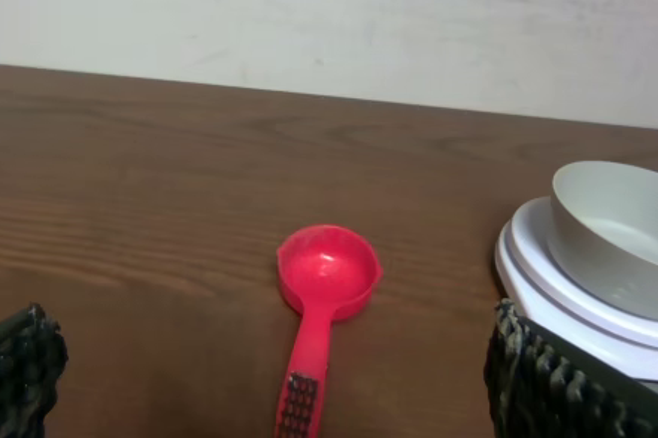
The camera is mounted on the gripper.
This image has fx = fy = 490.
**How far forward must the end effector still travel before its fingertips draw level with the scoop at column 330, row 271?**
Around 19.0 cm

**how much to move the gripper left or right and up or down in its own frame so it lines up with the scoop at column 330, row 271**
3.4 cm to the right, 13.0 cm down

